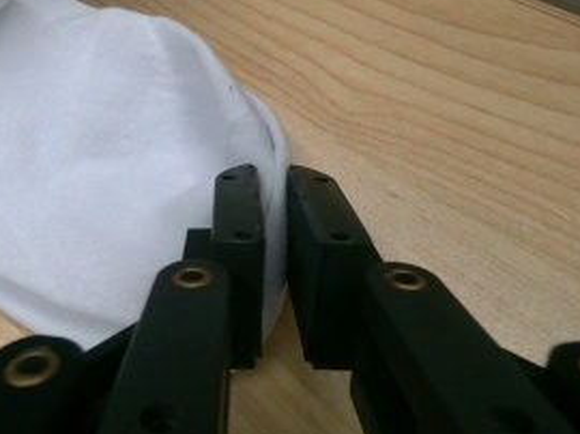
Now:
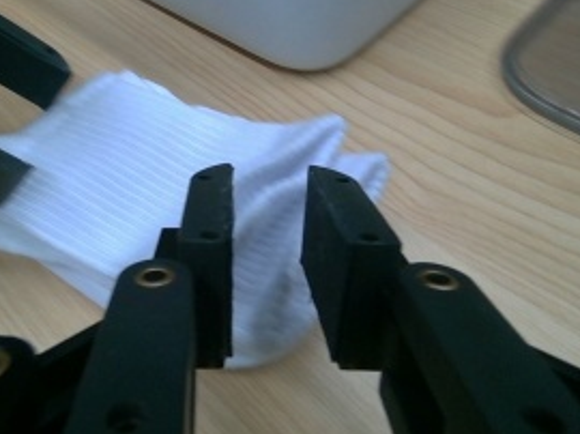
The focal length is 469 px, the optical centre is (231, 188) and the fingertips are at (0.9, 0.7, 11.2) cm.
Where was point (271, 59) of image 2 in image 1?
out of view
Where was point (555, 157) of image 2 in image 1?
[518, 35]
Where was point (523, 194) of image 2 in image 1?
[475, 84]
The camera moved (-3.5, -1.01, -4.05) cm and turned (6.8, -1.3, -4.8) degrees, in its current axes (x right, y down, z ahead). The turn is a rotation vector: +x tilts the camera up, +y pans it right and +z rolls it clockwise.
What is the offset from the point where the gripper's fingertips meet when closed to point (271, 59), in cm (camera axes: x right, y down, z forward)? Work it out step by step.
Match in image 1: out of view, so can't triangulate
Depth ~ 22.1 cm
Right of the camera = (x - centre x) * depth / focal length = (271 - 231) * 22.1 / 469 = 1.9 cm
Down from the camera = (y - centre y) * depth / focal length = (59 - 188) * 22.1 / 469 = -6.1 cm
Offset = (right, down, depth) - fingertips = (1.9, -6.1, 22.1) - (0.9, 0.7, 11.2) = (1.0, -6.8, 10.9) cm
Would the fingertips close on that exact spot? no
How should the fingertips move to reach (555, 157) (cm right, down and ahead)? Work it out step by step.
Match in image 1: (518, 35)
Lens distortion: small
Without the rotation = (518, 35) rotated by (-6.8, 1.3, 4.8) degrees = (534, 117)
Shift in y = 117 - 157 = -40 px
Pixels from centre = 117 - 188 = -71 px
Depth = (focal length * move down - pixels from centre * move ahead) / shift = (469 * (-1.01) - (-71) * (-4.05)) / (-40) = (-473.69 - 287.55) / (-40) = -761.24 / (-40) = 19.0 cm
Right of the camera ~ 13.3 cm
Down from the camera ~ -1.3 cm
Offset = (right, down, depth) - fingertips = (13.3, -1.3, 19.0) - (0.9, 0.7, 11.2) = (12.4, -2.0, 7.8) cm
Would the fingertips close on that exact spot? no
